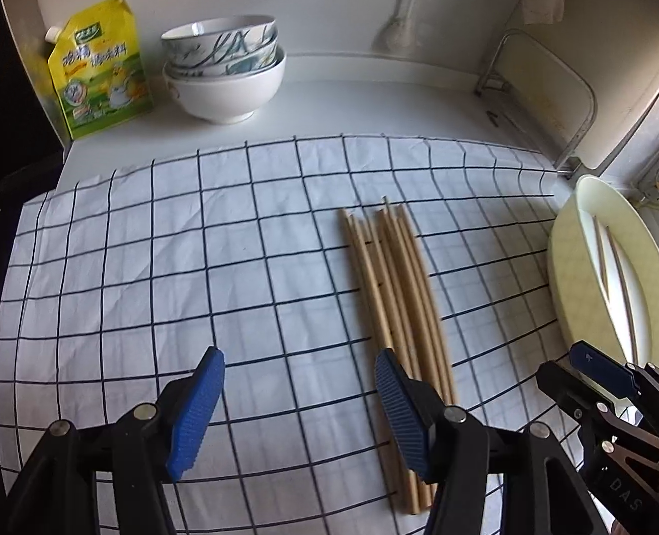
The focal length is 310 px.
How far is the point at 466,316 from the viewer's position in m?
0.24

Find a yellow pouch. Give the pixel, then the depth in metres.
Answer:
(102, 68), 0.240 metres

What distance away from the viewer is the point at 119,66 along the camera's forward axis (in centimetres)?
24.8

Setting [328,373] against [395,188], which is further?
[395,188]

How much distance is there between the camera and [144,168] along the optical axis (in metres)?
0.25

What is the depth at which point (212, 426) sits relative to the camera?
6.83 inches

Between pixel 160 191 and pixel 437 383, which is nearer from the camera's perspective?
pixel 437 383

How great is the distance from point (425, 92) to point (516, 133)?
6.54 inches

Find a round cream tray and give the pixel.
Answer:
(568, 284)

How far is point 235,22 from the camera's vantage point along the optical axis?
0.846 feet

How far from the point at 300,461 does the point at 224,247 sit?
17.1cm

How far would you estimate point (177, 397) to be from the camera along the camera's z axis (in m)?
0.08

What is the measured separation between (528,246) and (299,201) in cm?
25.6

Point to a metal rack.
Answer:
(548, 88)

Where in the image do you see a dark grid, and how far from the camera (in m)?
[200,259], 0.229 m

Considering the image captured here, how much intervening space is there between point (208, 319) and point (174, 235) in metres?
0.08

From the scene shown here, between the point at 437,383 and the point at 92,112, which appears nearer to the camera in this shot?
the point at 437,383

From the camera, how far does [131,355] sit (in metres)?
0.18

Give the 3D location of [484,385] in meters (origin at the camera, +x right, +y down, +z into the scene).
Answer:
(0.128, 0.094, 0.216)

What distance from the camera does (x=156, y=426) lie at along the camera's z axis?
0.06m

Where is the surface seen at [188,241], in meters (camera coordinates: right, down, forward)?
(-0.115, -0.022, 0.234)
